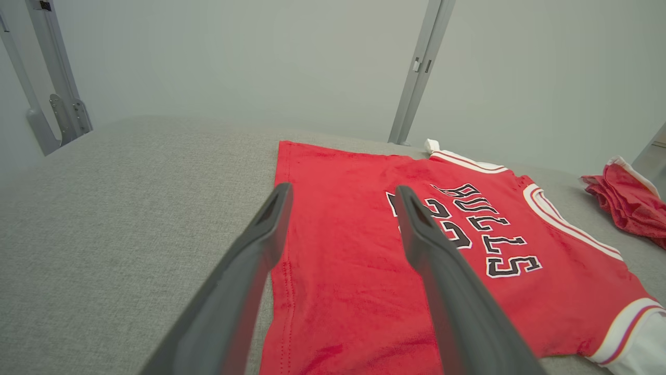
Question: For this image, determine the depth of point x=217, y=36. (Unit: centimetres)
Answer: 63.6 centimetres

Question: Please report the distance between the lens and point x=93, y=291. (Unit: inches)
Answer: 7.0 inches

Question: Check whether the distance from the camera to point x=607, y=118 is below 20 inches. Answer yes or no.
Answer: No

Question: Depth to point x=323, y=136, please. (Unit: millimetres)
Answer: 474 millimetres

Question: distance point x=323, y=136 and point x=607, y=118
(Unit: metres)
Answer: 1.007 metres

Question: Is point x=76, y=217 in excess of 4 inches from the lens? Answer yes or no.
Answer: Yes

